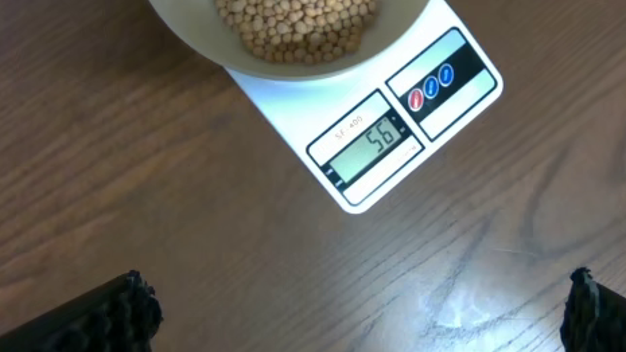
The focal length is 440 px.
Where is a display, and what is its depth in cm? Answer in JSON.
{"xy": [380, 137], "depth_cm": 31.1}
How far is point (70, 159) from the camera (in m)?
0.307
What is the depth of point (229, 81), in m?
0.320
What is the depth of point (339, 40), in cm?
28.4
